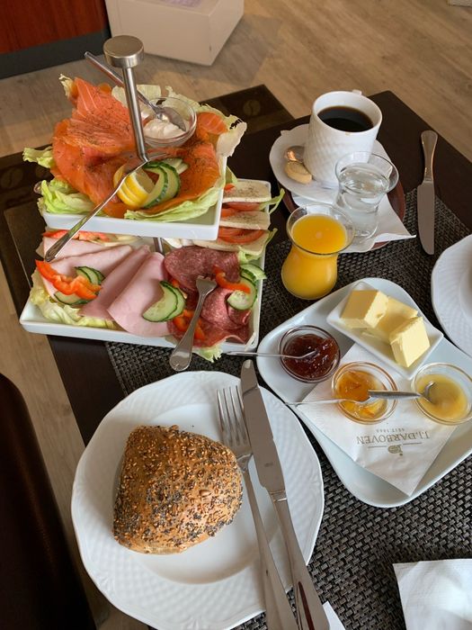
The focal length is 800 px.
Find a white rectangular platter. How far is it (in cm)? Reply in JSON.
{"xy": [122, 336], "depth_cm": 74.7}
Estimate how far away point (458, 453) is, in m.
0.69
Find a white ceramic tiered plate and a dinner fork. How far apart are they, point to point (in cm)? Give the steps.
White ceramic tiered plate: pixel (148, 226), depth ≈ 67.8 cm
Dinner fork: pixel (267, 562), depth ≈ 62.6 cm
Difference in the image plane ≈ 28.5 cm
Depth difference = 67.8 - 62.6 = 5.2 cm
Total distance = √(difference in the image plane² + depth difference²) = √(28.5² + 5.2²) = 29.0 cm
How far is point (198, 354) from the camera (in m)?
0.74
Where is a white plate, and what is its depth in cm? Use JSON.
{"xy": [212, 561], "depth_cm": 64.6}
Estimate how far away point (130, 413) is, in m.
0.70
